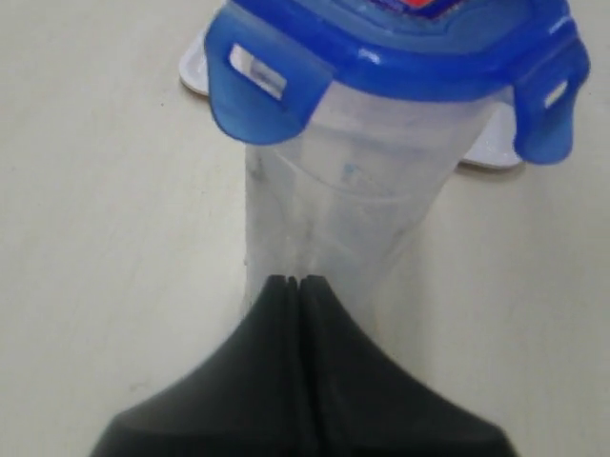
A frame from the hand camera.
If I'm looking through this camera, how far away is the surface at (444, 348)?
245 millimetres
How long would a straight line from the surface at (503, 156) to the surface at (181, 357) be?
251 millimetres
Give me the depth of the surface at (577, 163).
344 millimetres
How much extra distance from the camera does the surface at (503, 156) have compared with the surface at (117, 275)?
82 millimetres
Need to know if the surface at (181, 357) is further from the camera than the surface at (607, 28).
no
Report the depth value at the surface at (493, 145).
342 millimetres
Measure the straight-line distance from the surface at (117, 275) to the surface at (607, 28).
506 millimetres
